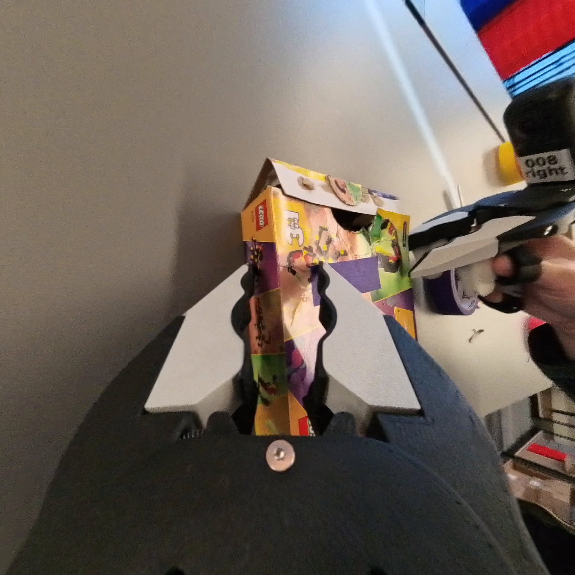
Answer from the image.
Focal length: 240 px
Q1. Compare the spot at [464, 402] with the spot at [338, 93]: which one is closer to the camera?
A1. spot at [464, 402]

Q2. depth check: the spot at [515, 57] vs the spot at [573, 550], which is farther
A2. spot at [515, 57]

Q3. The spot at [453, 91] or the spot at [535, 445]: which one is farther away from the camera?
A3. spot at [535, 445]

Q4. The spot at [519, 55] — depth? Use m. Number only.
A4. 2.72

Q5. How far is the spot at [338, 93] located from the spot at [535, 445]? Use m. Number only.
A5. 4.06

